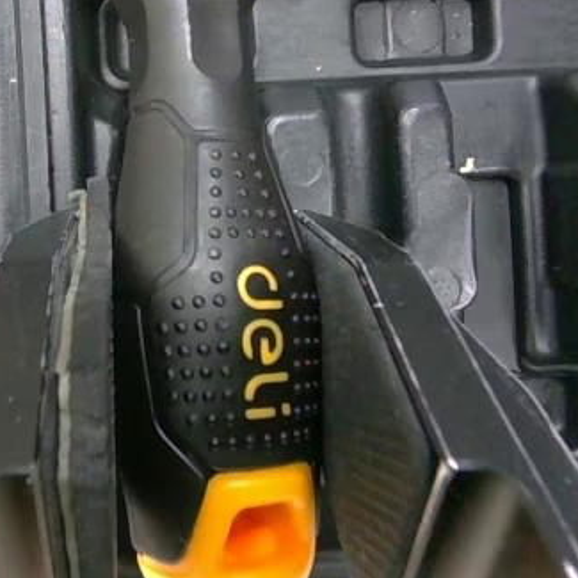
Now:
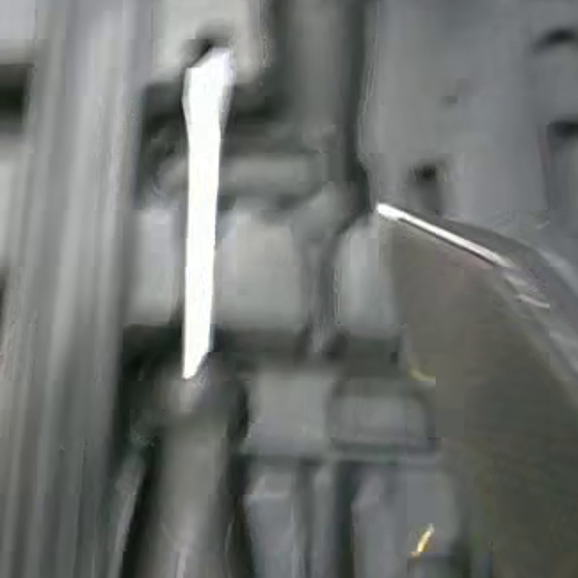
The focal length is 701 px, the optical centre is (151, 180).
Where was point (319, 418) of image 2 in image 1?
[342, 33]
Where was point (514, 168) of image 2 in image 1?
out of view
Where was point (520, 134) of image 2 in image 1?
out of view
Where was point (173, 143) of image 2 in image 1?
out of view
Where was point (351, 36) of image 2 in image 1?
out of view
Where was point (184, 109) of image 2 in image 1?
out of view
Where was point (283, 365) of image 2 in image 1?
out of view
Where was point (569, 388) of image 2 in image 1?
on the gripper
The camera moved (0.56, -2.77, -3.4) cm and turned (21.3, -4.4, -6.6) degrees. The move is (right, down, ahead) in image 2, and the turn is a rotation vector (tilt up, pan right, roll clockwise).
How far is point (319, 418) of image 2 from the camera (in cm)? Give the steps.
In image 1: (342, 33)
Lens distortion: small
Corrected for the turn = (342, 33) rotated by (-21.3, 4.4, 6.6) degrees = (402, 323)
Shift in y = 323 - 418 = -95 px
Pixels from centre = 323 - 180 = 143 px
Depth = (focal length × move down - pixels from centre × move ahead) / shift = (701 × (-2.77) - 143 × (-3.4)) / (-95) = (-1941.77 - (-486.2)) / (-95) = -1455.57 / (-95) = 15.3 cm
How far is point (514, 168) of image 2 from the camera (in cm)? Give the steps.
In image 1: out of view, so can't triangulate
Depth by eye ≈ 16.2 cm
